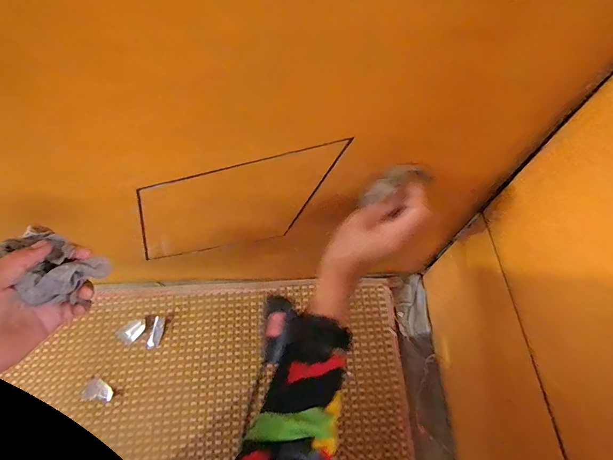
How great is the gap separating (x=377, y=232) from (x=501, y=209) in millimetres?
155

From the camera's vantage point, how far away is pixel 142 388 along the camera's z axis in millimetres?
593

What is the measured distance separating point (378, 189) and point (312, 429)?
0.816 feet

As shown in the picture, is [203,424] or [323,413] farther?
[203,424]

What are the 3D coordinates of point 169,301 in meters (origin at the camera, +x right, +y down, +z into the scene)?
(-0.263, 0.136, 0.652)

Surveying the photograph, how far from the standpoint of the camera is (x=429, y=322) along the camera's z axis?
61.5 centimetres

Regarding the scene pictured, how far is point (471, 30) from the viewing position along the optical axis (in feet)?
0.818

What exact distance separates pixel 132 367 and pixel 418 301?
532 mm

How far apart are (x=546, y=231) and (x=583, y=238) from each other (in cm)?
3.9

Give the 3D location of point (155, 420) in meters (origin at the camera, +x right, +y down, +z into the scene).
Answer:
(-0.254, 0.320, 0.572)

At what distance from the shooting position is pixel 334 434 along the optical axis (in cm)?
34.2

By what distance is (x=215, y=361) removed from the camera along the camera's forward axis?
61.1 cm

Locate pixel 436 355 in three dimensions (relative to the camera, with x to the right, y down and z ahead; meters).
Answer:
(0.226, 0.217, 0.591)

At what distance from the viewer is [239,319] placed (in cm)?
63.8

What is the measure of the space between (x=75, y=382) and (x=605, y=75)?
810 mm

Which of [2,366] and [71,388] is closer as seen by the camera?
[2,366]

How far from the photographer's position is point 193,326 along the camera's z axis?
634 millimetres

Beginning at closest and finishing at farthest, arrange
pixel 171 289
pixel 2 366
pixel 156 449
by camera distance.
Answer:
pixel 2 366 < pixel 156 449 < pixel 171 289

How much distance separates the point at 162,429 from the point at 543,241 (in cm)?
61.7

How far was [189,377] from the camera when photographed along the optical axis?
1.970 ft

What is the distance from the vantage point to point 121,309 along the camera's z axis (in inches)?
25.42

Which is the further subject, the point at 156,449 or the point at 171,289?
the point at 171,289

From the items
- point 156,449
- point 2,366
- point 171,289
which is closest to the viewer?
point 2,366
